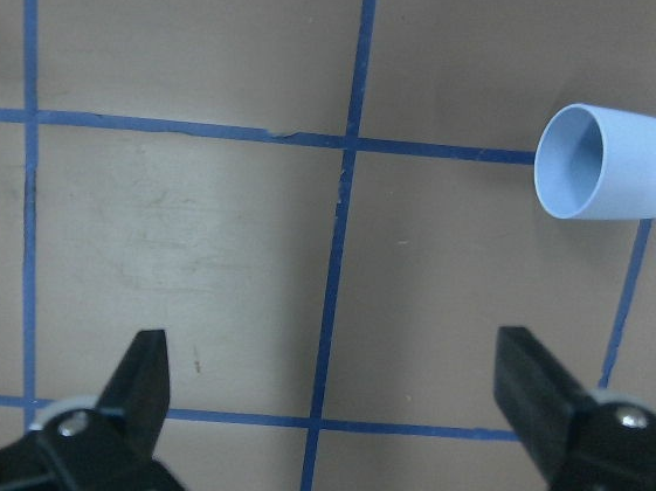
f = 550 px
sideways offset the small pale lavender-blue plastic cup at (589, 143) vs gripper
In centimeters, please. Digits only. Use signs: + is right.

+19.9

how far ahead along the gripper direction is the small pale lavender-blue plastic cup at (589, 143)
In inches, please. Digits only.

10.0

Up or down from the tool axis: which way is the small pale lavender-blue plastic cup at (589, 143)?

up

